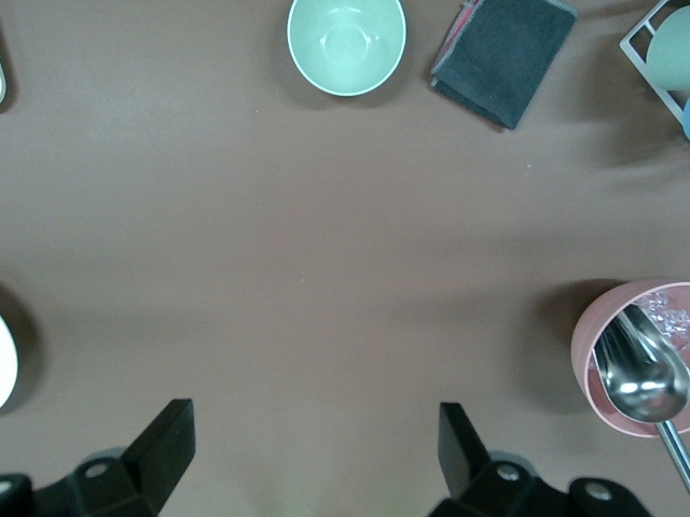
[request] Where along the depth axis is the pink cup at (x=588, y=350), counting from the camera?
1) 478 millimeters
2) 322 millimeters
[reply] 1
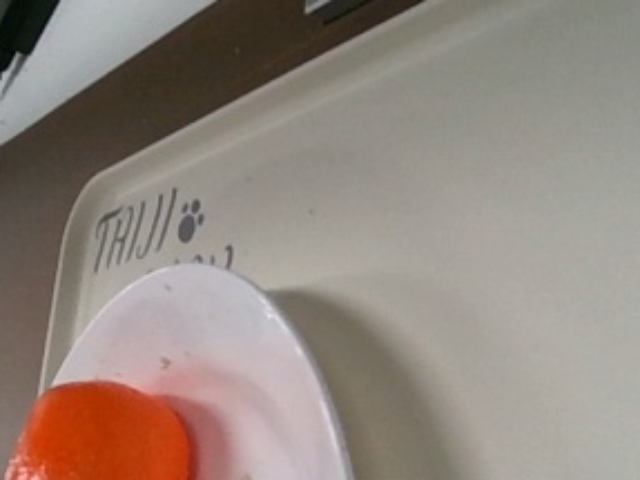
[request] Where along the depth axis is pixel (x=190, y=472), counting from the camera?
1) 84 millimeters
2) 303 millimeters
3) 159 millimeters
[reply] 2
